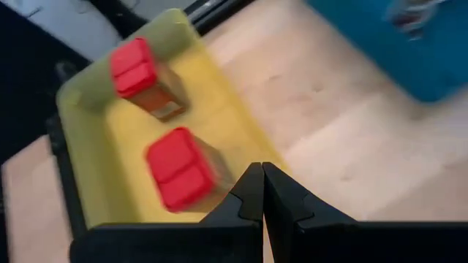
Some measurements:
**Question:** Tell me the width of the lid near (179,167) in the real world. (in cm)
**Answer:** 4.4 centimeters

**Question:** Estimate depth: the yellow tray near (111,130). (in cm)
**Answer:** 32.5 centimeters

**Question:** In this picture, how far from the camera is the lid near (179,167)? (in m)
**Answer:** 0.191 meters

